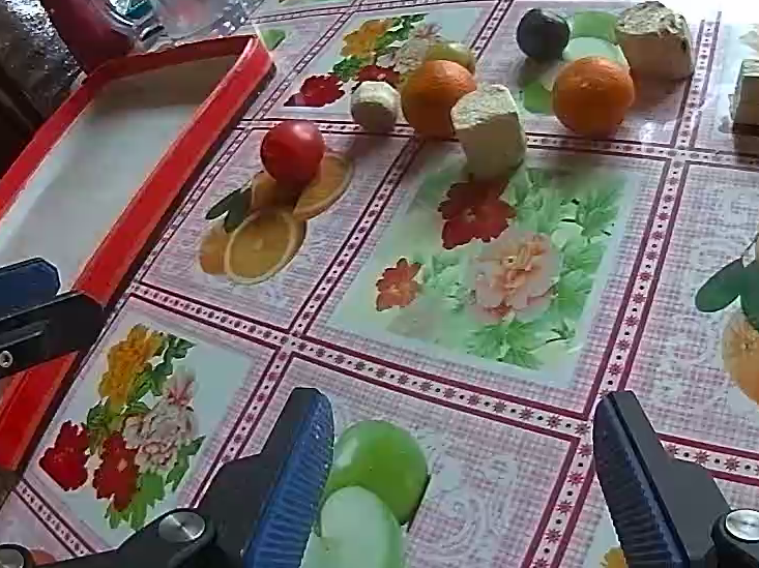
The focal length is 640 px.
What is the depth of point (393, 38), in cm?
37.8
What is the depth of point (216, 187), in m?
0.336
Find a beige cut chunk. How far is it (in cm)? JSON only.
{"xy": [651, 33], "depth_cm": 26.4}
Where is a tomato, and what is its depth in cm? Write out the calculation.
Pixel: (289, 150)
Endpoints: (279, 183), (302, 121)
Apparent span = sqrt((302 - 279)^2 + (183 - 121)^2) = 66 px
Real span ≈ 3.2 cm
Distance from the camera = focal length * real span / apparent span = 640 * 3.2 / 66 = 31.0 cm
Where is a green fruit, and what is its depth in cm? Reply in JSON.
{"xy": [376, 454], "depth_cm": 20.4}
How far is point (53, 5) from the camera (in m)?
0.544
